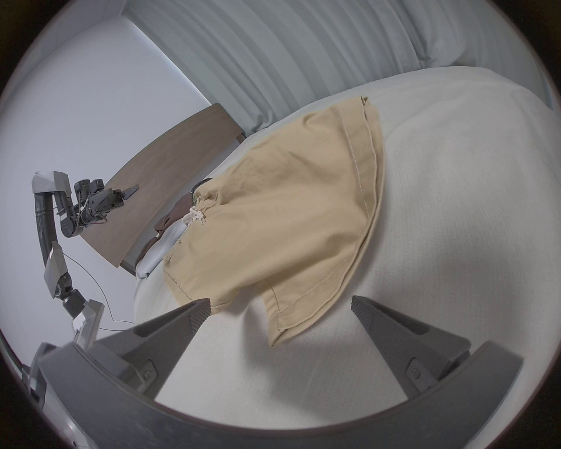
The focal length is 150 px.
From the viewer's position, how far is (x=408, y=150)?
4.62 inches

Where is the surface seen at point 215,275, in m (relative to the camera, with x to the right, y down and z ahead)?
(-0.074, 0.056, 0.159)

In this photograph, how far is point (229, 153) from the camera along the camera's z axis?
1229mm

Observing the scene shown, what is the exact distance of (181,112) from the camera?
947 mm

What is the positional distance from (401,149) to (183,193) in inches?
46.48

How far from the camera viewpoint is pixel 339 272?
9.6 centimetres

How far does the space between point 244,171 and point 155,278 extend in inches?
15.42

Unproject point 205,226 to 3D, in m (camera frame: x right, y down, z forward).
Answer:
(-0.152, 0.003, 0.289)

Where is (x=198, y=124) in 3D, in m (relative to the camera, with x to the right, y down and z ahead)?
(-0.672, -0.828, 1.008)

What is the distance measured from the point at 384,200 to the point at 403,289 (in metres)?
0.071

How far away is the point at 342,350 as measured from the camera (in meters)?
0.064

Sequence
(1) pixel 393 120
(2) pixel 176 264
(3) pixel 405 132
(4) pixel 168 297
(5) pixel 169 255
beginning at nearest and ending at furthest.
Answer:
(3) pixel 405 132 < (1) pixel 393 120 < (4) pixel 168 297 < (2) pixel 176 264 < (5) pixel 169 255

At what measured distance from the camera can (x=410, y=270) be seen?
0.069 meters

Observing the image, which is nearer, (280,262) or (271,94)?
(280,262)

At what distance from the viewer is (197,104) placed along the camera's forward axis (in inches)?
40.67

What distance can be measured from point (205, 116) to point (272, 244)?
4.778ft

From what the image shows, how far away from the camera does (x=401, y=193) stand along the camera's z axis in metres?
0.100

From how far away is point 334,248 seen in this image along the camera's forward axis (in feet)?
0.346

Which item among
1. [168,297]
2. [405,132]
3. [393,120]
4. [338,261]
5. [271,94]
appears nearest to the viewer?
[338,261]

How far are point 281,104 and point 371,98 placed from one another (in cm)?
92.9

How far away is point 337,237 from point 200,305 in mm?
103

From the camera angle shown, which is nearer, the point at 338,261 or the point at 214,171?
the point at 338,261

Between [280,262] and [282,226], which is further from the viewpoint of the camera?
[282,226]
